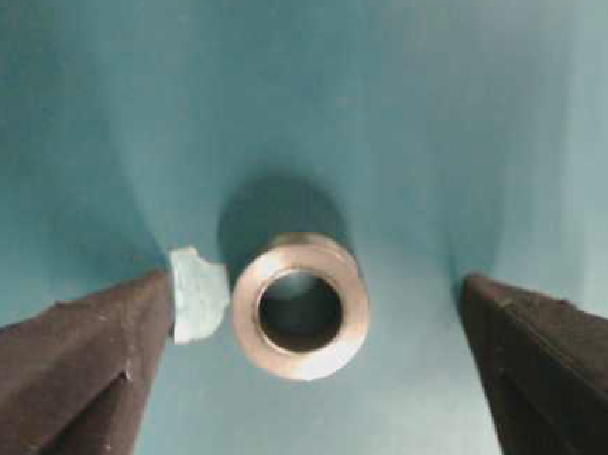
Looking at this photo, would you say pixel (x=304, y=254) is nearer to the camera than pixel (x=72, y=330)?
no
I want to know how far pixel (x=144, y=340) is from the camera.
0.150 metres
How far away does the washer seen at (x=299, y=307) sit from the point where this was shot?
0.159 metres
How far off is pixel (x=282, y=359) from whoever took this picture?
0.150 metres
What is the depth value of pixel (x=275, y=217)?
0.158 metres
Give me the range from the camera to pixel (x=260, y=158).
0.156 metres
